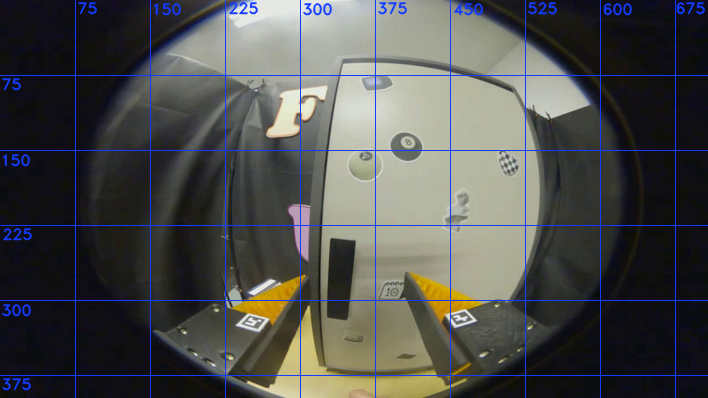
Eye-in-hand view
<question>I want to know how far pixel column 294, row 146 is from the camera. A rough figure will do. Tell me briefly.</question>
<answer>660 mm or so.</answer>
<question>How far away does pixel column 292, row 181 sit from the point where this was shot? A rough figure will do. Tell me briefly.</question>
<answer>Its depth is about 662 mm.</answer>
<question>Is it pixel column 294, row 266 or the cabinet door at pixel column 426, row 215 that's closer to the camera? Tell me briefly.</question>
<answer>The cabinet door at pixel column 426, row 215.</answer>
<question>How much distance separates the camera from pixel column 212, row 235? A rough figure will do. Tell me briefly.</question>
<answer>Looks like 608 mm.</answer>
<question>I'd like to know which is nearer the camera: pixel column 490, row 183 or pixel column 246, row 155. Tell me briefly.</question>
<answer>Closer: pixel column 490, row 183</answer>
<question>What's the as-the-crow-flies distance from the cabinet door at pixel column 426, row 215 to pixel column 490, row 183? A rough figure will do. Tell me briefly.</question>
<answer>Around 112 mm.</answer>
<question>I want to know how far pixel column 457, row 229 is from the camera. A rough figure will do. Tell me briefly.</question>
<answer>Around 203 mm.</answer>
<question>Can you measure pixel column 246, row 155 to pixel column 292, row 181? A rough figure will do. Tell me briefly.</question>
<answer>Best guess: 290 mm.</answer>
